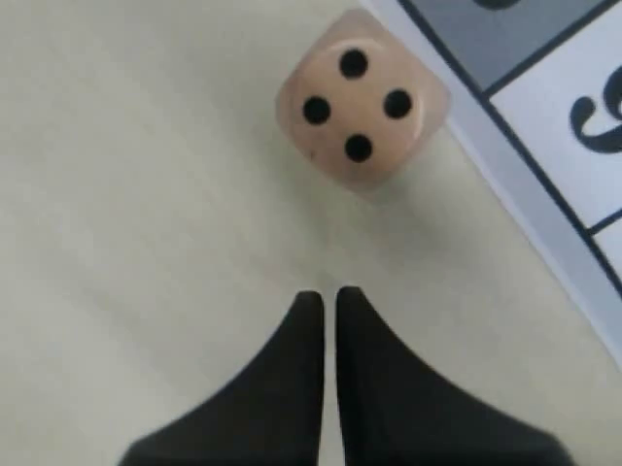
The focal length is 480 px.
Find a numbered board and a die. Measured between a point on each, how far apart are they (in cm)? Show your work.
Numbered board: at (530, 68), depth ≈ 11.6 cm
Die: at (362, 104), depth ≈ 9.7 cm
Gap across the image ≈ 4.4 cm
Depth gap = 11.6 − 9.7 = 1.9 cm
Straight-line distance = √(gap across the image² + depth gap²) = √(4.4² + 1.9²) = 4.8 cm
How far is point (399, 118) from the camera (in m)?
0.097
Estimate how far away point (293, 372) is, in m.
0.078
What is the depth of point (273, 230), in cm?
14.0
